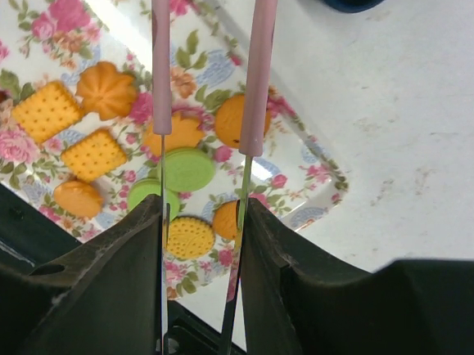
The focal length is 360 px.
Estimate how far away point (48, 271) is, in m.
0.071
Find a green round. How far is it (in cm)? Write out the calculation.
Position in the image: (190, 167)
Endpoints: (165, 170), (214, 170)
Size in the image = 214 - 165 = 49 px
Real size: about 3.8 cm
Distance = focal length * real size / size in the image = 360 * 3.8 / 49 = 27.9 cm
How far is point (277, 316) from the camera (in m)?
0.070
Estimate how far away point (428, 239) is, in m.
0.330
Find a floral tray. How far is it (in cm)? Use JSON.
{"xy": [36, 20], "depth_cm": 23.6}
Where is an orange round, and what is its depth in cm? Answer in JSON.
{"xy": [224, 224], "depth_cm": 31.1}
